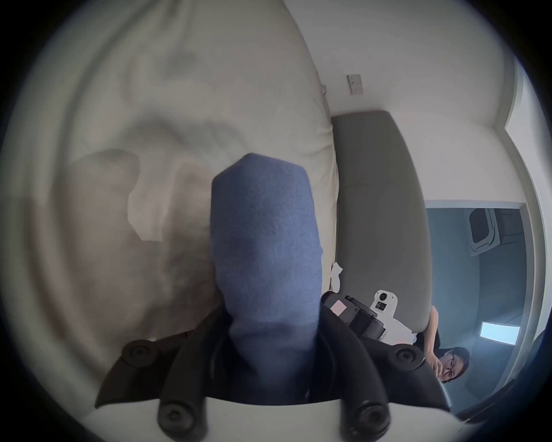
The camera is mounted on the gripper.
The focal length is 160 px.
Which is the more faraway one, the surface at column 298, row 83 or the surface at column 355, row 108?
Answer: My answer is the surface at column 355, row 108.
How far is the surface at column 355, row 108 to the surface at column 315, row 329?
Answer: They're about 153.0 cm apart.
From the surface at column 357, row 321, how far is the surface at column 346, row 142?
Answer: 110.9 cm or so.
How far away does the surface at column 357, row 321 sit from the point where this was shot?
Answer: That's 19.0 cm.
What's the straight distance from the surface at column 397, row 296 over to the surface at column 298, row 83?
Answer: That's roughly 88.5 cm.
If you measured from the camera, would the surface at column 397, row 296 or the surface at column 315, row 329 be closer?
Answer: The nearer one is the surface at column 315, row 329.
How far back from the lens is the surface at column 361, row 282?
Answer: Roughly 65.1 cm.
